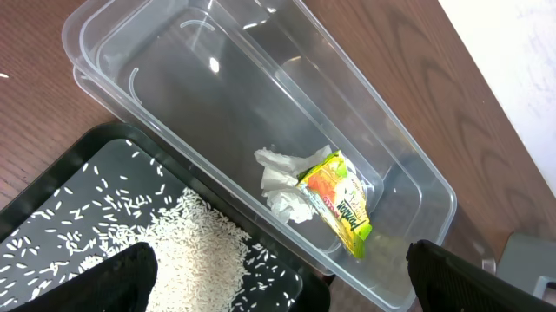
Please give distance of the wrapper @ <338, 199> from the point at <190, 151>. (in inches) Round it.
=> My estimate is 6 inches.
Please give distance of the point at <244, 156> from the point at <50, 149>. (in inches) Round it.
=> My estimate is 6 inches.
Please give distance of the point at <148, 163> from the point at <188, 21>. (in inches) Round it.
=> My estimate is 5 inches.
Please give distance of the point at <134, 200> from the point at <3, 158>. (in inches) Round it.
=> My estimate is 4 inches.
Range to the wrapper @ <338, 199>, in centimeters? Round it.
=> 29 centimeters from the camera.
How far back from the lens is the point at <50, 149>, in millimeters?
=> 217 millimeters, roughly.
